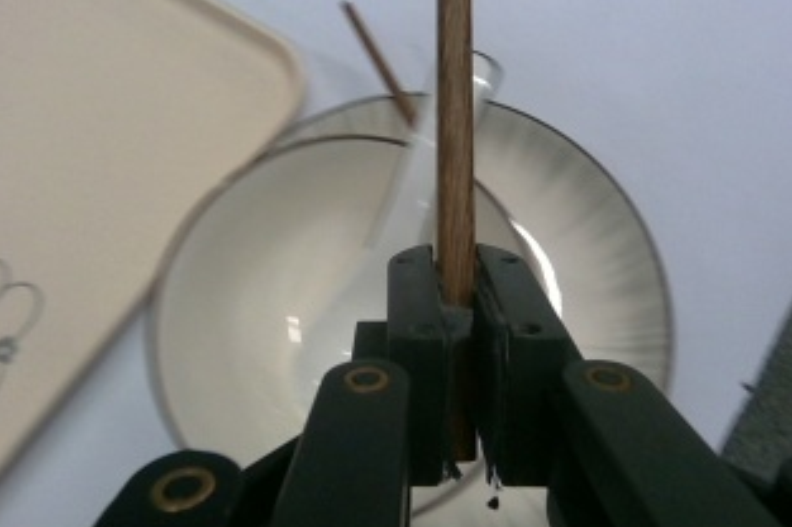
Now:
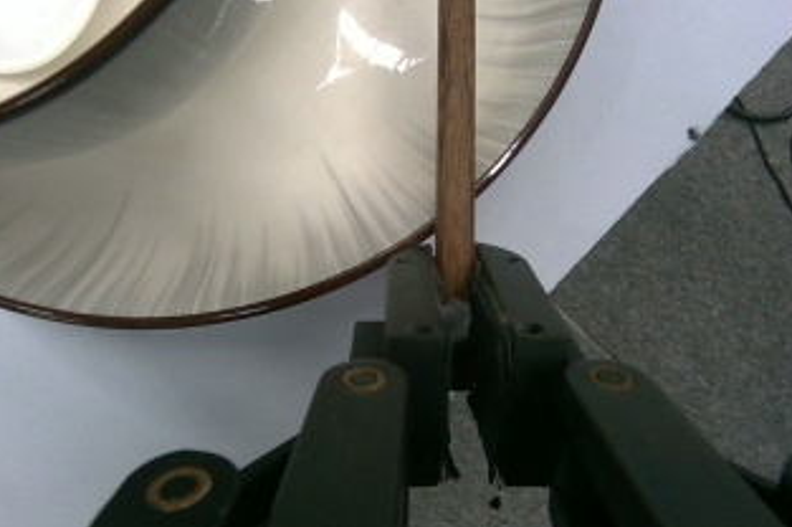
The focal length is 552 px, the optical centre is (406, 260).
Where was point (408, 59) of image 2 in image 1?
hidden
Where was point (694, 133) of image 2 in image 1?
[747, 385]
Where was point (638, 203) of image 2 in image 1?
hidden
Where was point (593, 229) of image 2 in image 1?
hidden
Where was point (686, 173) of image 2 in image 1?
hidden
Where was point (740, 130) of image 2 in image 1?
hidden
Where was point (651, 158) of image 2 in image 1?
[724, 407]
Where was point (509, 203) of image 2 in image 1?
hidden
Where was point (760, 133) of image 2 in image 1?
out of view
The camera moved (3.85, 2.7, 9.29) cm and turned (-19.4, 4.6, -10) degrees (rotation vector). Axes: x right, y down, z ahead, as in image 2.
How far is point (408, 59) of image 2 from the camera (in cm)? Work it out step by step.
In image 1: hidden, so can't triangulate
Estimated depth ~ 12.6 cm
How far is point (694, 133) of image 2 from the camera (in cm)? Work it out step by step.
In image 1: (747, 385)
Lens distortion: small
Corrected for the turn = (747, 385) rotated by (19.4, -4.6, 10) degrees = (670, 245)
Shift in y = 245 - 133 = 112 px
Pixels from centre = 245 - 260 = -15 px
Depth = (focal length * move down - pixels from centre * move ahead) / shift = (552 * 2.7 - (-15) * 9.29) / 112 = (1490.4 - (-139.35)) / 112 = 1629.75 / 112 = 14.6 cm
